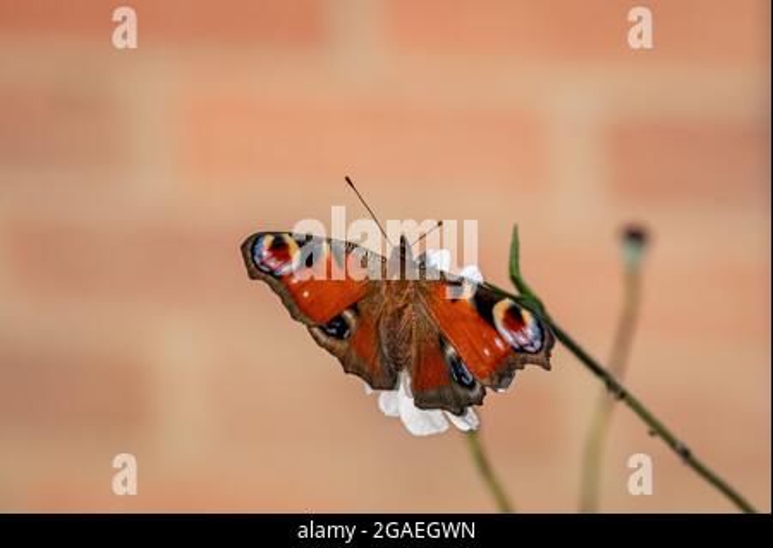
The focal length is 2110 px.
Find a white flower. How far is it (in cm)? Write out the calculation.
Location: (402, 390)
Opposite edges: (416, 435), (449, 251)
Apparent size = sqrt((449 - 416)^2 + (435 - 251)^2) = 187 px
Actual size ≈ 3.2 cm
Depth = focal length * actual size / apparent size = 2110 * 3.2 / 187 = 36.1 cm
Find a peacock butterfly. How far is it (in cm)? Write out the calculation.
Location: (401, 316)
Opposite edges: (243, 255), (548, 368)
Apparent size = sqrt((548 - 243)^2 + (368 - 255)^2) = 325 px
Actual size ≈ 5.6 cm
Depth = focal length * actual size / apparent size = 2110 * 5.6 / 325 = 36.4 cm
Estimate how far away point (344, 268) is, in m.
0.37
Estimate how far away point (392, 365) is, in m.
0.35
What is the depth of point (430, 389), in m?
0.35
